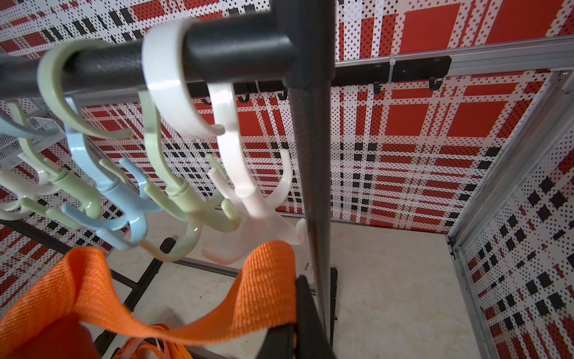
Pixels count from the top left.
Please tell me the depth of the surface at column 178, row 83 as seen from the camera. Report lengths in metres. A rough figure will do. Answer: It's about 0.07 metres away.
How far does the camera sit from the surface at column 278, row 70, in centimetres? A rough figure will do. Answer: It's roughly 7 centimetres from the lens.
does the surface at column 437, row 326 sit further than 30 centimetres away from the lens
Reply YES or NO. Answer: YES.
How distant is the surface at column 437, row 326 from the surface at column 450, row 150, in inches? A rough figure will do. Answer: 14 inches or so.
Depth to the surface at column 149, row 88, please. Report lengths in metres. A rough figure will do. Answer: Somewhere near 0.07 metres.
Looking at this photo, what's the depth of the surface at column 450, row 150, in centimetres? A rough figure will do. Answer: 43 centimetres or so.
